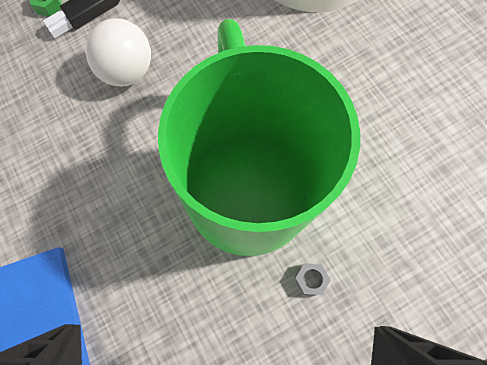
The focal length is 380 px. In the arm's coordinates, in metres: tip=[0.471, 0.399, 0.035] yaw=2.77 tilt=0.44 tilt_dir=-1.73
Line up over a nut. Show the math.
Nut: pixel (321, 275)
Going straight down, the gripper lands at: (230, 318)
Offset right in the image ≈ 0.050 m
Offset up in the image ≈ 0.024 m
Image right, in the arm's axes = (cos(yaw), sin(yaw)) = (cos(2.77), sin(2.77)) = (-0.932, 0.363)
Image up, in the arm's axes = (-sin(yaw), cos(yaw)) = (-0.363, -0.932)
Move = offset right × image right + offset up × image up = 0.050 × (-0.932, 0.363) + 0.024 × (-0.363, -0.932) = (-0.055, -0.004) m
New position = tip + move = (0.471, 0.399) + (-0.055, -0.004) = (0.416, 0.395) m
Distance to move = √((-0.055)² + (-0.004)²) = 0.055 m
Already lined up (within 0.02 m)? 0.055 ≥ 0.02, so no
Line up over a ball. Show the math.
Ball: pixel (118, 52)
Going straight down, the gripper lands at: (230, 318)
Offset right in the image ≈ -0.061 m
Offset up in the image ≈ 0.148 m
Image right, in the arm's axes = (cos(yaw), sin(yaw)) = (cos(2.77), sin(2.77)) = (-0.932, 0.363)
Image up, in the arm's axes = (-sin(yaw), cos(yaw)) = (-0.363, -0.932)
Move = offset right × image right + offset up × image up = -0.061 × (-0.932, 0.363) + 0.148 × (-0.363, -0.932) = (0.003, -0.160) m
New position = tip + move = (0.471, 0.399) + (0.003, -0.160) = (0.474, 0.239) m
Distance to move = √(0.003² + (-0.160)²) = 0.160 m
Already lined up (within 0.02 m)? 0.160 ≥ 0.02, so no
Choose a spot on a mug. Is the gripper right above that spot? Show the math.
Mug: pixel (257, 143)
Going straight down, the gripper lands at: (230, 318)
Offset right in the image ≈ 0.018 m
Offset up in the image ≈ 0.102 m
Image right, in the arm's axes = (cos(yaw), sin(yaw)) = (cos(2.77), sin(2.77)) = (-0.932, 0.363)
Image up, in the arm's axes = (-sin(yaw), cos(yaw)) = (-0.363, -0.932)
Move = offset right × image right + offset up × image up = 0.018 × (-0.932, 0.363) + 0.102 × (-0.363, -0.932) = (-0.054, -0.089) m
New position = tip + move = (0.471, 0.399) + (-0.054, -0.089) = (0.417, 0.310) m
Distance to move = √((-0.054)² + (-0.089)²) = 0.104 m
Lined up (within 0.02 m)? 0.104 ≥ 0.02, so no
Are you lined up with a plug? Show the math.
Plug: pixel (85, 7)
Going straight down, the gripper lands at: (230, 318)
Offset right in the image ≈ -0.095 m
Offset up in the image ≈ 0.201 m
Image right, in the arm's axes = (cos(yaw), sin(yaw)) = (cos(2.77), sin(2.77)) = (-0.932, 0.363)
Image up, in the arm's axes = (-sin(yaw), cos(yaw)) = (-0.363, -0.932)
Move = offset right × image right + offset up × image up = -0.095 × (-0.932, 0.363) + 0.201 × (-0.363, -0.932) = (0.016, -0.222) m
New position = tip + move = (0.471, 0.399) + (0.016, -0.222) = (0.487, 0.177) m
Distance to move = √(0.016² + (-0.222)²) = 0.223 m
Lined up (within 0.02 m)? 0.223 ≥ 0.02, so no
